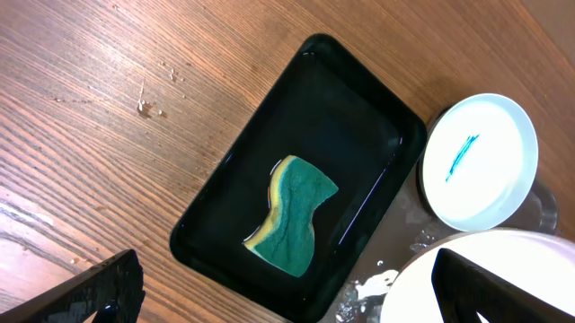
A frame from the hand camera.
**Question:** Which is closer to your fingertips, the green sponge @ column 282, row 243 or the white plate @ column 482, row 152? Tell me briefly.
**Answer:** Should be the green sponge.

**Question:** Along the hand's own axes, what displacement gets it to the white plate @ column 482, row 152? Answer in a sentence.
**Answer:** Move the gripper 0.277 m right, 0.097 m down and 0.309 m forward.

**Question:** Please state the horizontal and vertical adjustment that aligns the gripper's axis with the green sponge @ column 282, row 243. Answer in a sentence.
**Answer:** Shift 0.006 m left and 0.154 m down.

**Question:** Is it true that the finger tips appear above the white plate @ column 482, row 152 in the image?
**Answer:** No.

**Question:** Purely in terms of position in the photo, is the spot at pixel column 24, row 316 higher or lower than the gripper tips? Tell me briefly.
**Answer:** In the photo, the spot at pixel column 24, row 316 appears lower than the gripper tips.

